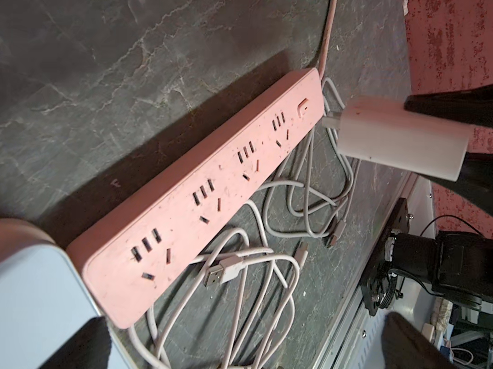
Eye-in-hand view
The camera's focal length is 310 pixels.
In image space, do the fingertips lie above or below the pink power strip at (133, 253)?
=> The fingertips appear below the pink power strip at (133, 253) in the image.
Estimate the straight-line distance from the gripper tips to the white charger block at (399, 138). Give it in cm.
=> Estimated at 11.4 centimeters.
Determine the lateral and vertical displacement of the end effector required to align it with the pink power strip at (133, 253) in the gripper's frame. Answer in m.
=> It's 0.054 meters left and 0.021 meters down in the gripper's frame.
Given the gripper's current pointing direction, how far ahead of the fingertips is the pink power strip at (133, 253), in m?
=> That'd be 0.053 meters.
